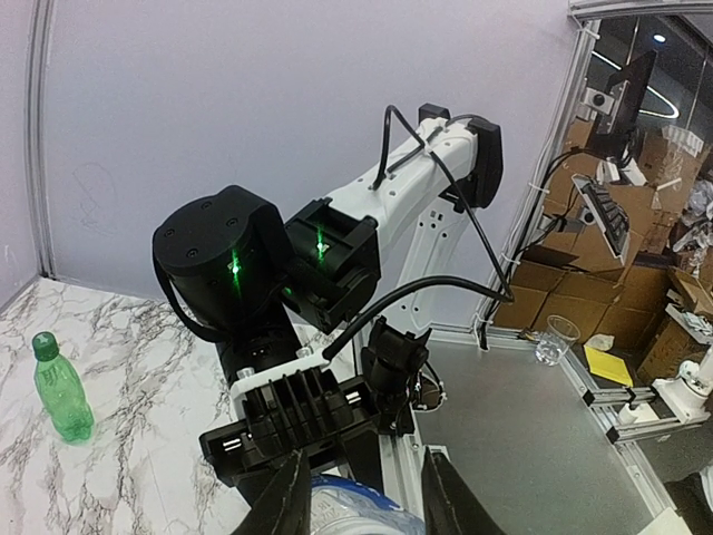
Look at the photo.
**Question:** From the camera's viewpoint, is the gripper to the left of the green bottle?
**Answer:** No

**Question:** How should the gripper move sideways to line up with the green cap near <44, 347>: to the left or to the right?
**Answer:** Left

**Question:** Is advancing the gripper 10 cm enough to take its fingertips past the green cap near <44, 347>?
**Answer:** No

